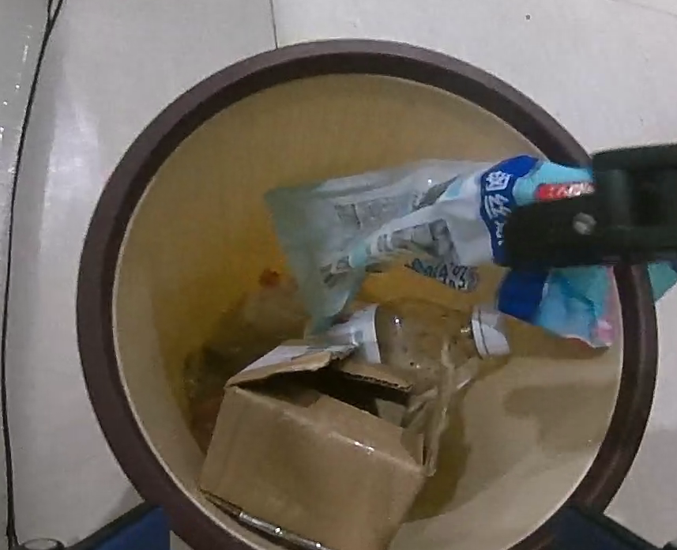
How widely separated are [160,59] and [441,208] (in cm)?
39.1

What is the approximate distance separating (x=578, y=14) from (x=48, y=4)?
0.631 m

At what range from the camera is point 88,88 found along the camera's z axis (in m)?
0.516

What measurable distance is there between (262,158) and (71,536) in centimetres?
31.9

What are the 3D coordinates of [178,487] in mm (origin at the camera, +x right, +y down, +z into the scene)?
(-56, 71, 186)

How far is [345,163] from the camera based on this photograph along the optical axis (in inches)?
12.66

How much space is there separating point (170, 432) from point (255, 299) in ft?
0.662

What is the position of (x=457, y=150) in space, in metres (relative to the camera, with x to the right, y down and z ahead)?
(0.061, -0.066, 0.298)

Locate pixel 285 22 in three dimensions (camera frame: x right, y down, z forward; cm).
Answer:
(-5.7, -26.9, 58.2)

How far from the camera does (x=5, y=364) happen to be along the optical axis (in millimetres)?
422

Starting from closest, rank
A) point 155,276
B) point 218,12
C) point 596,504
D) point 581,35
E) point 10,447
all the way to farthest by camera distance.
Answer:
point 596,504, point 155,276, point 10,447, point 218,12, point 581,35

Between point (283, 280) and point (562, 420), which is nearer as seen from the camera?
point (562, 420)

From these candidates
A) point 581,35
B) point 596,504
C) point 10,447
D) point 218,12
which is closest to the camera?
point 596,504

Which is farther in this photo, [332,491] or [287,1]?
[287,1]

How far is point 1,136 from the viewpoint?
41.2 cm

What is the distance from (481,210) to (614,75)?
53.3 cm

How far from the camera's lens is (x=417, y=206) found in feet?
0.959

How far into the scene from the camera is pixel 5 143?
42.3 cm

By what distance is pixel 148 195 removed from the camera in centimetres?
22.5

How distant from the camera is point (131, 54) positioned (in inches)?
21.16

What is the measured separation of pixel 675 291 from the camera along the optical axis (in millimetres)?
564

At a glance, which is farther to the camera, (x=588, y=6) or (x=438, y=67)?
(x=588, y=6)

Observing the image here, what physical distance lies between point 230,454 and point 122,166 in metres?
0.119
